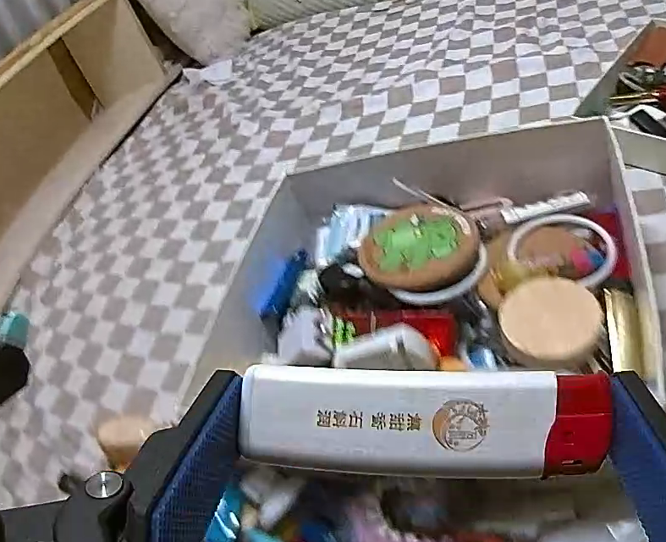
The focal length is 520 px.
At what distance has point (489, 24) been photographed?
2.644 feet

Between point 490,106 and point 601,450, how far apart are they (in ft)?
2.005

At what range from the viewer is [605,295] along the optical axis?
1.069 feet

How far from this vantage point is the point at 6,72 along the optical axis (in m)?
0.742

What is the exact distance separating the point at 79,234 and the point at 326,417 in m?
0.827

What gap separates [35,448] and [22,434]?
1.53 inches

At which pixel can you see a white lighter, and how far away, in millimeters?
[422,422], 101 millimeters

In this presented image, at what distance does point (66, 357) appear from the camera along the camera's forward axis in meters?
0.604

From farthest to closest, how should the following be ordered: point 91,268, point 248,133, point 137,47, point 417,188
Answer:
point 137,47, point 248,133, point 91,268, point 417,188

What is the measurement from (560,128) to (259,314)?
0.966ft

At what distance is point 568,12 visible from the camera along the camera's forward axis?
743 millimetres

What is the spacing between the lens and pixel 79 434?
1.663 ft

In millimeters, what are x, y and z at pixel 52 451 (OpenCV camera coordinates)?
(-319, 200, 498)

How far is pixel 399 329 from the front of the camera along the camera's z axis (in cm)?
30.4

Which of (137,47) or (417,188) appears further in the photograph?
(137,47)

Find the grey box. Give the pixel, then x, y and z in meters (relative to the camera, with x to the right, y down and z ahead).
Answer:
(254, 284), at (-0.067, 0.011, 0.440)

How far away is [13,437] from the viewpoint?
0.533 m

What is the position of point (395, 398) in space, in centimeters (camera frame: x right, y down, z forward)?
(1.2, 2.6, 10.3)

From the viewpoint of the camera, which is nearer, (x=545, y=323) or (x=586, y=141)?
(x=545, y=323)
